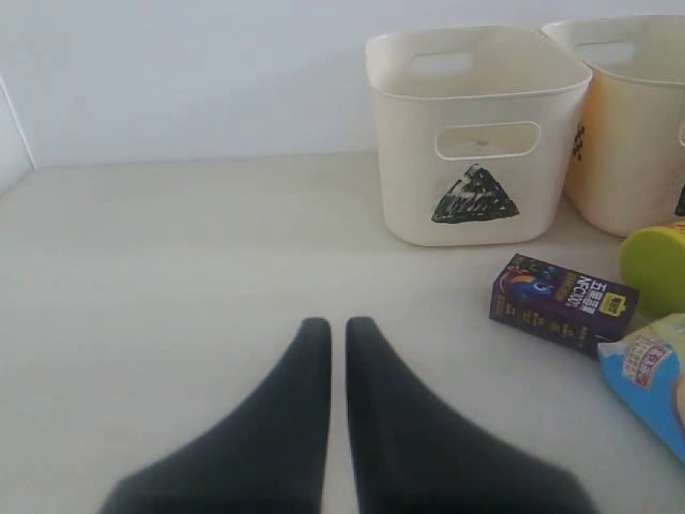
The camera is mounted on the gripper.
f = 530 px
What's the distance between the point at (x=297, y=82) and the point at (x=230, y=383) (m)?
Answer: I get 0.411 m.
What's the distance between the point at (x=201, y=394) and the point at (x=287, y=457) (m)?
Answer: I get 0.325 m.
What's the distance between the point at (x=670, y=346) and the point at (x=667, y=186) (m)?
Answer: I get 0.202 m.
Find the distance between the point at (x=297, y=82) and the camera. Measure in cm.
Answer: Roughly 65.7 cm.
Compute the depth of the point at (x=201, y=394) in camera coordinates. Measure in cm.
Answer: Approximately 36.2 cm.
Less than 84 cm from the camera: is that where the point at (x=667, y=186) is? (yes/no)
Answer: yes
